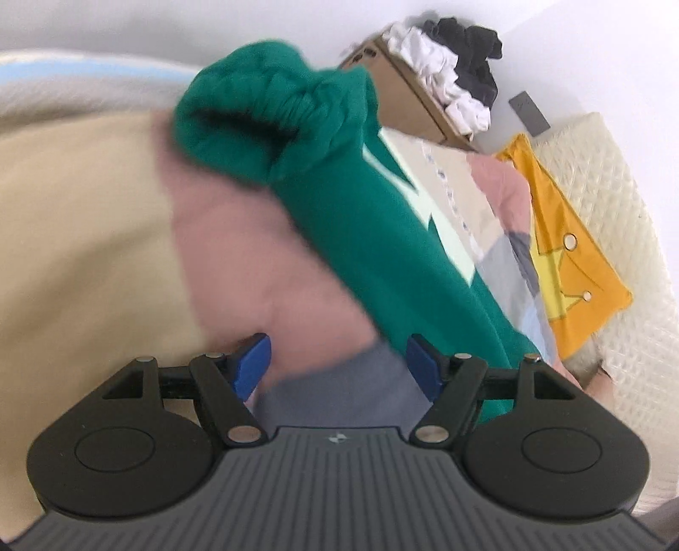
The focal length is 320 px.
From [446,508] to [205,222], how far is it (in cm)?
13.9

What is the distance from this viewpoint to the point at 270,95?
5.10 inches

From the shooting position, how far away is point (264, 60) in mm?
135

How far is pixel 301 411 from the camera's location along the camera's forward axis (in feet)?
0.46

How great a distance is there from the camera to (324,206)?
0.571 ft

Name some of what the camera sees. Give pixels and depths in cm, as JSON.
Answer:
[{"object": "bunched cuff", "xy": [263, 132], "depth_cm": 14.4}, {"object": "cardboard box", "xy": [408, 106], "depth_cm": 75.4}, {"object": "bedspread", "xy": [85, 254], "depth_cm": 9.1}]

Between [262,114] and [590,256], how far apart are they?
936 millimetres

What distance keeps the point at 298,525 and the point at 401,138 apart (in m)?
0.42

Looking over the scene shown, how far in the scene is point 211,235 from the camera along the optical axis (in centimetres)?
13.8

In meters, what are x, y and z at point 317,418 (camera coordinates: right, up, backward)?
(-0.010, -0.074, -0.143)

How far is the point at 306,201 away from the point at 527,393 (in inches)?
5.60

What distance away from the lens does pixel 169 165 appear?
131 millimetres

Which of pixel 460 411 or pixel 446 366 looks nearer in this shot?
pixel 460 411

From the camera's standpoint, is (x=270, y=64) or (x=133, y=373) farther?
(x=270, y=64)

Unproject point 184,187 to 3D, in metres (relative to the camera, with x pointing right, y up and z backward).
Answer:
(-0.071, 0.037, -0.133)

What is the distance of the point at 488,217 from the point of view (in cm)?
55.3

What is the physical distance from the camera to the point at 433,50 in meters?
0.68

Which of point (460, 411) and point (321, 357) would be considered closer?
point (460, 411)
